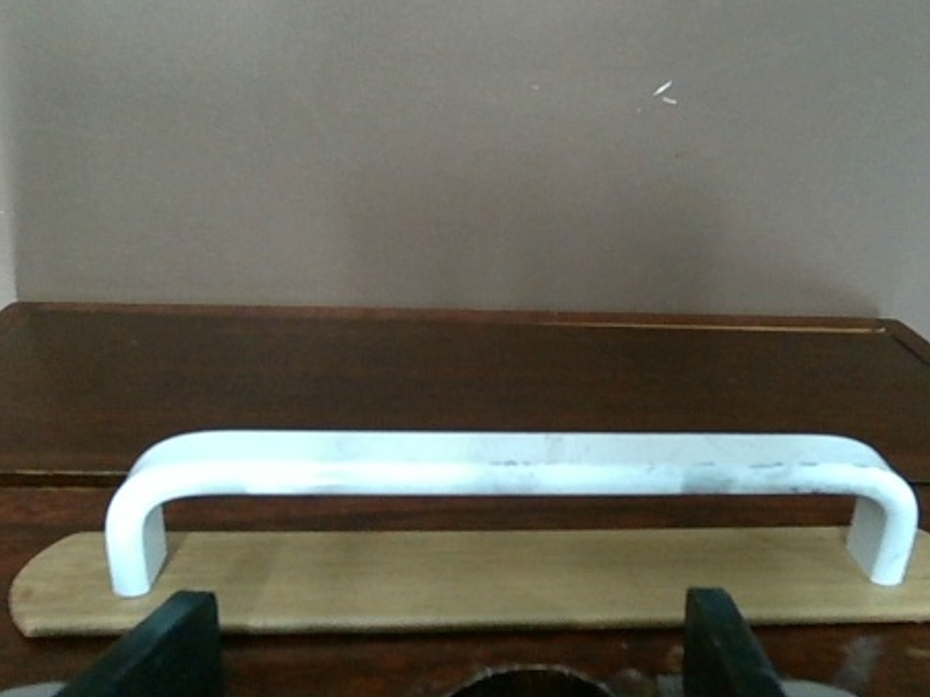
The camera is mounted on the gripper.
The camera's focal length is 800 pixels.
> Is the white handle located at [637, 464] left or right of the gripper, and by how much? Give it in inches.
1.5 inches to the right
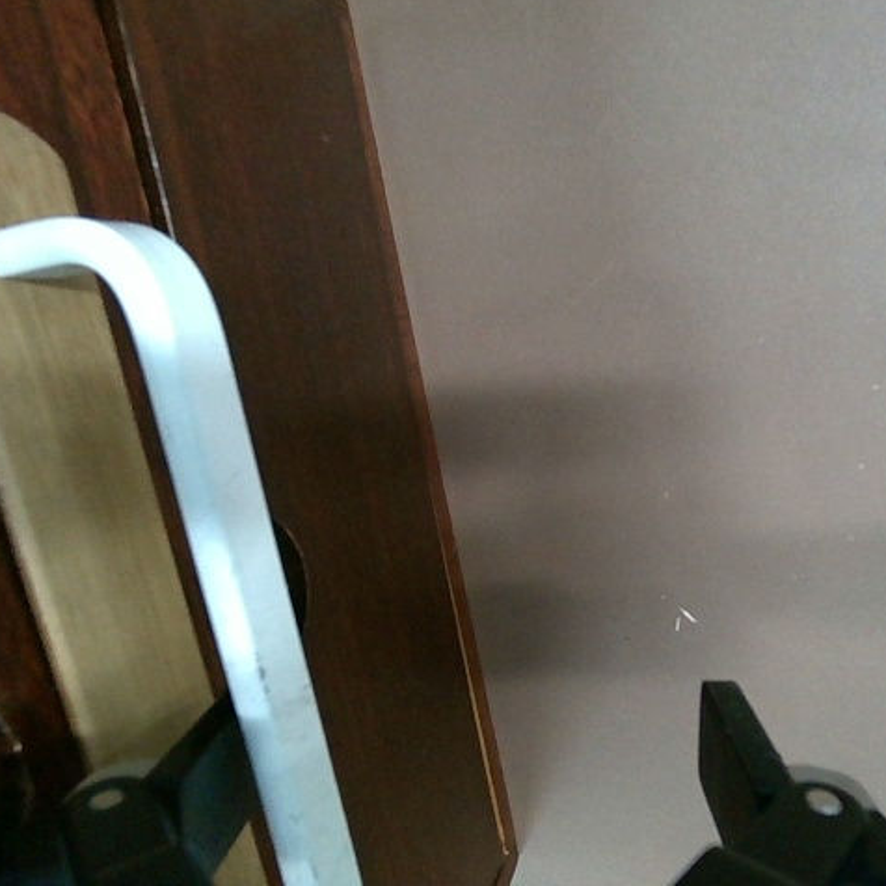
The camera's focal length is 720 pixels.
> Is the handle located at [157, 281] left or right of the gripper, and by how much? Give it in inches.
1.8 inches to the left
